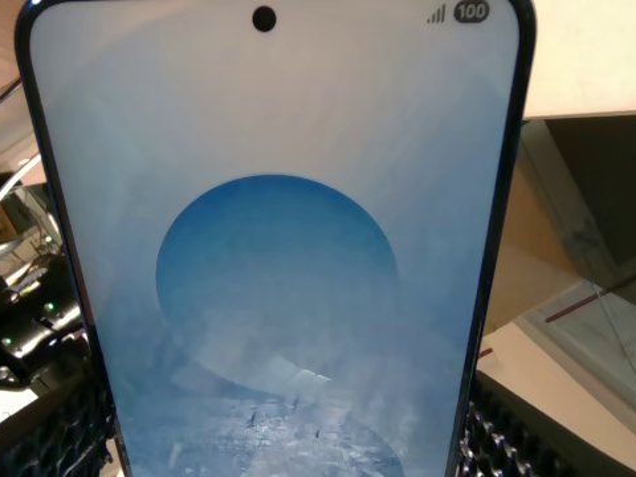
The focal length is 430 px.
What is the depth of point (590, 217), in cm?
93.4
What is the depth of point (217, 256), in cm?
7.8
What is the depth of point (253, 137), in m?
0.070
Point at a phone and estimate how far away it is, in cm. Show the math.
Position in the image: (277, 134)
Edges: (65, 238), (498, 238)
Apparent span = 498 - 65 = 433 px
True span ~ 7.6 cm
Depth = focal length * true span / apparent span = 430 * 7.6 / 433 = 7.5 cm
